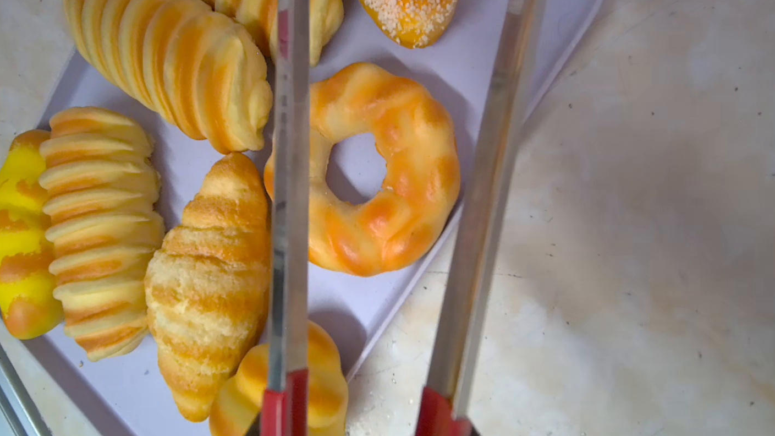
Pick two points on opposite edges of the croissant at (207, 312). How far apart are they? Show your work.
Real size ≈ 12.5 cm
Opposite edges: (207, 174), (207, 415)
Size in the image = 415 - 174 = 241 px
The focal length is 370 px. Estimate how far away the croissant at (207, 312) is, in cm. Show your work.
Distance from the camera = focal length * real size / size in the image = 370 * 12.5 / 241 = 19.2 cm
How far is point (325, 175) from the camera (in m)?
0.214
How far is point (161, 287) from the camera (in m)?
0.186
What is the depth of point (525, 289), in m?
0.191
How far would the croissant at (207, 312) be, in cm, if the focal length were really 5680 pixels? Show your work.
Distance from the camera = focal length * real size / size in the image = 5680 * 12.5 / 241 = 294.6 cm
